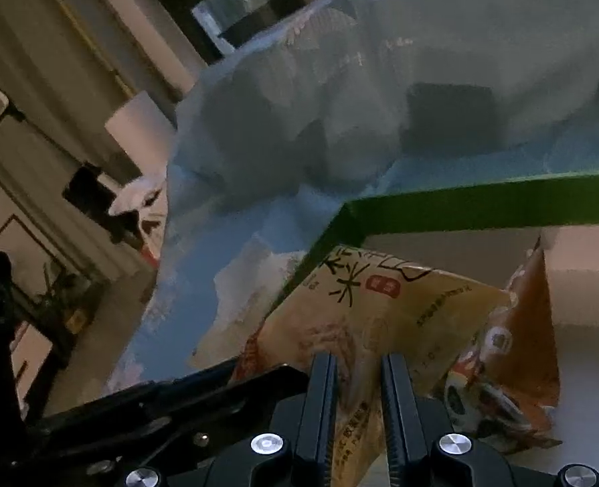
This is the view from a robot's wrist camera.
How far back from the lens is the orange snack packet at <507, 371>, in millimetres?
Looks like 135 mm.
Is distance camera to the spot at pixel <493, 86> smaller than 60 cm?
Yes.
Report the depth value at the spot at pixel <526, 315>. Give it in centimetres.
I'd say 14.6 cm.
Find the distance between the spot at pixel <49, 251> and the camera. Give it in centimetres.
About 211.4 cm from the camera.
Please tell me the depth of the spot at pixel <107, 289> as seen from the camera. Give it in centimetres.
About 230.1 cm from the camera.
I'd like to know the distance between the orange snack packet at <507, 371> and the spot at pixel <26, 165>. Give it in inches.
Around 86.6 in.
